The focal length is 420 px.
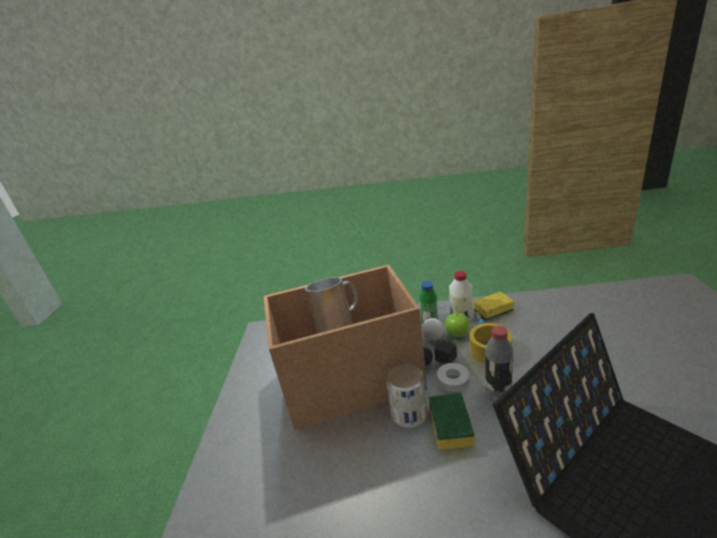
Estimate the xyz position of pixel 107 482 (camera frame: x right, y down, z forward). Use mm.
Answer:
(-940, 799, 1571)

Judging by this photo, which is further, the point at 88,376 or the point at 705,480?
the point at 88,376

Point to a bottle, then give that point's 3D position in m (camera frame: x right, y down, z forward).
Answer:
(427,301), at (0.180, 0.085, 1.088)

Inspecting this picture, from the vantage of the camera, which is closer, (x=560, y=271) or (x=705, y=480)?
(x=705, y=480)

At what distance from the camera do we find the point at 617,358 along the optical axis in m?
0.933

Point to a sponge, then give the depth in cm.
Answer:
(494, 306), 111.0 cm

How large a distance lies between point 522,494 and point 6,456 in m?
2.077

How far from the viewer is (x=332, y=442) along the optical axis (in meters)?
0.847

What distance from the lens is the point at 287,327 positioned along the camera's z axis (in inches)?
39.34

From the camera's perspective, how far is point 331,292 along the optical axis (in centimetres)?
89.0

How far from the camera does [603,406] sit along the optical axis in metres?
0.785

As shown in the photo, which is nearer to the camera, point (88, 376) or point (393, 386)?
point (393, 386)

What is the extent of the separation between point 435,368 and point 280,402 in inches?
14.48

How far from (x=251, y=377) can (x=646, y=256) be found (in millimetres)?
2334

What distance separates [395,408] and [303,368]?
0.199 metres

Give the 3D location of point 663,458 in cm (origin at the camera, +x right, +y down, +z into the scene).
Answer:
(51.3, 31.9, 70.7)

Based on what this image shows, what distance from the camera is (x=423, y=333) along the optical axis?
3.470ft

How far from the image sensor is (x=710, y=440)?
0.736m

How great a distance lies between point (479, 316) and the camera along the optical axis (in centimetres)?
111.2
